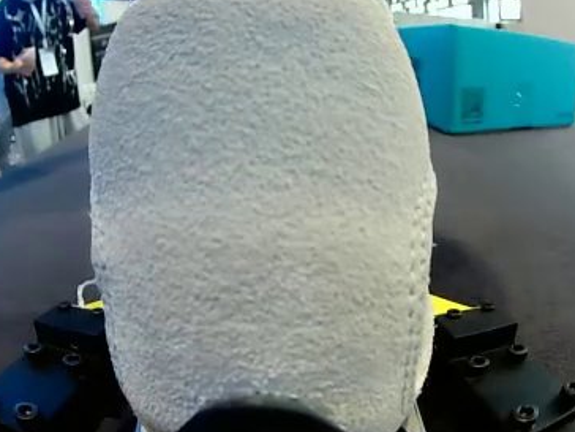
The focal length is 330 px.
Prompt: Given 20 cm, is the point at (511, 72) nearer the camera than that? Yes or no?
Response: No

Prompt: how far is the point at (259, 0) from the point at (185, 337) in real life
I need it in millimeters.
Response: Around 59 mm, point to point.

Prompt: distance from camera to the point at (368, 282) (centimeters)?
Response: Estimated at 5.2 cm.

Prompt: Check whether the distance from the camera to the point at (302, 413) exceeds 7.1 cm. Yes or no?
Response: No

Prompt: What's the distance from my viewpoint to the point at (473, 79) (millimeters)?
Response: Approximately 347 mm.

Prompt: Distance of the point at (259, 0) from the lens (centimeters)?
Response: Around 4.9 cm.

